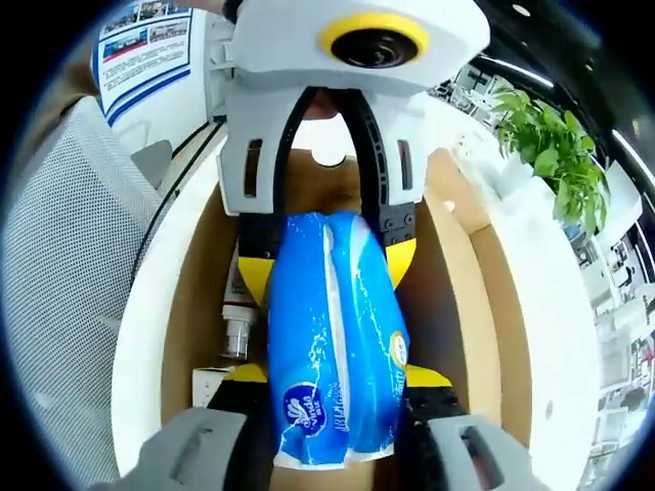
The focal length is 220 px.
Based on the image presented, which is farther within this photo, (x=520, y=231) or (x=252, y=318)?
(x=520, y=231)

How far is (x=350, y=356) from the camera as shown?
0.251 ft

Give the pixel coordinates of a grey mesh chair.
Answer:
[73,276]

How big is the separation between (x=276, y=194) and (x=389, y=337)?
0.080 m

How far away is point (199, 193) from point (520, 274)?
0.519 metres

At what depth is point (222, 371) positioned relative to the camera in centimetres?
9.4

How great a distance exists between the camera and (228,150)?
7.7 cm

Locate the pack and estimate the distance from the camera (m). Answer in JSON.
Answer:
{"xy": [333, 327], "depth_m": 0.081}

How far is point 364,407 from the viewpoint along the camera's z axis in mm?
67

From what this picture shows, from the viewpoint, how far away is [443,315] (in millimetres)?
127

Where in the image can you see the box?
(466, 265)

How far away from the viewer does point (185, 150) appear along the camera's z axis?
55.31 inches

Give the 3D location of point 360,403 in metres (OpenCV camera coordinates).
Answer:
(0.009, 0.052, 0.068)

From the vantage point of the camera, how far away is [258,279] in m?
0.106

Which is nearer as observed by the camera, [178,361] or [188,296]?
[178,361]

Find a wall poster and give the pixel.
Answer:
[143, 52]

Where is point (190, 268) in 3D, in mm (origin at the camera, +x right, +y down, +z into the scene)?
(-86, 3, 106)

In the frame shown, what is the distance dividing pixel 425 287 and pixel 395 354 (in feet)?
0.267

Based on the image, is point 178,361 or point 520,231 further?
point 520,231

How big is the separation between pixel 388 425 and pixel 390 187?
108 mm

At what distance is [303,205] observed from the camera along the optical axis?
0.674 feet
